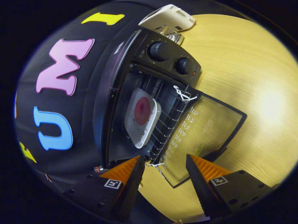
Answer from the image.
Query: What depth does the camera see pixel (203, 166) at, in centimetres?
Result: 9.3 centimetres.
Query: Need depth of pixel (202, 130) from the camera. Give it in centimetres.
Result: 18.8 centimetres.
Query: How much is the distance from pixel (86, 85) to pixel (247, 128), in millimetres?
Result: 685 millimetres.
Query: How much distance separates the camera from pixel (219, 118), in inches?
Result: 6.5 inches.
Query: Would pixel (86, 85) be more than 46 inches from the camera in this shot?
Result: No.
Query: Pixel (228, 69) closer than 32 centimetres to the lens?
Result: Yes.
